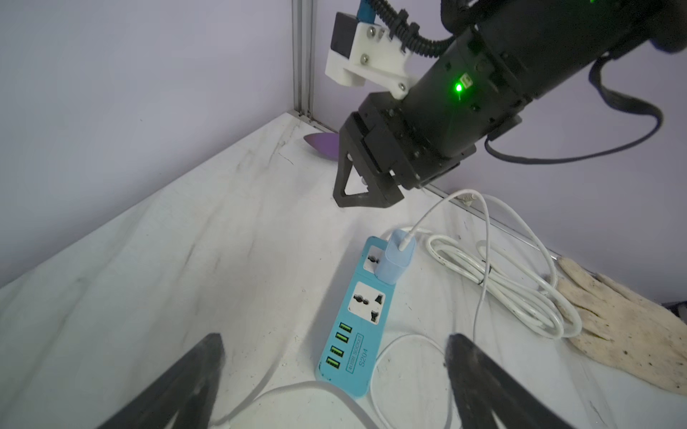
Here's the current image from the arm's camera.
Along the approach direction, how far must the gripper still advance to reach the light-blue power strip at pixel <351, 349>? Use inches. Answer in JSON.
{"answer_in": 3.7}

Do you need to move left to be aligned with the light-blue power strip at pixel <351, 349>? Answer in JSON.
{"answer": false}

